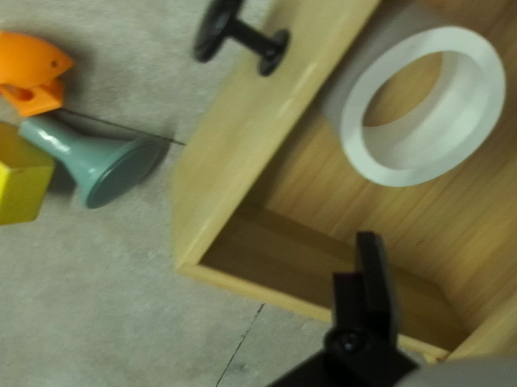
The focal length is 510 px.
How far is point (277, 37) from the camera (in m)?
0.167
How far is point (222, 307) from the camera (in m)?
0.413
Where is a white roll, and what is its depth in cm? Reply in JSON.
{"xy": [402, 153], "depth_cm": 21.1}
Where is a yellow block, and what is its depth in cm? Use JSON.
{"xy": [5, 169], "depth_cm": 24.9}
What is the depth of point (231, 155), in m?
0.171
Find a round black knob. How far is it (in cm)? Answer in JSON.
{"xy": [219, 27], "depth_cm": 15.0}
